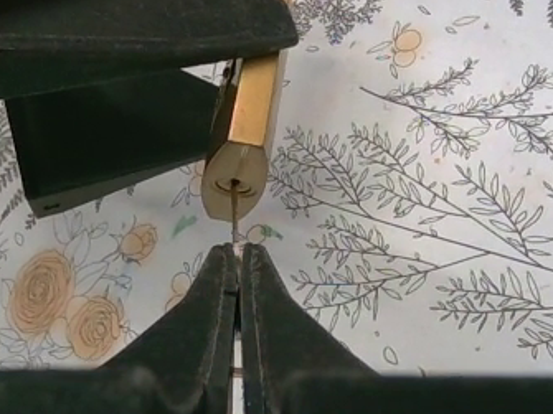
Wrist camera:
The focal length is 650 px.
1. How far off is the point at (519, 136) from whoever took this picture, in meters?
0.213 meters
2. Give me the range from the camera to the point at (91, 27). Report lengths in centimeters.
13.7 centimeters
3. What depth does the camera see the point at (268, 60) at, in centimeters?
15.4 centimeters
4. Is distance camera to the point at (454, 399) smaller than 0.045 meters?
yes
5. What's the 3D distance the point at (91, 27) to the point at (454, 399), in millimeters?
124 millimeters
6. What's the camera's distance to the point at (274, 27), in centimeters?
15.0 centimeters
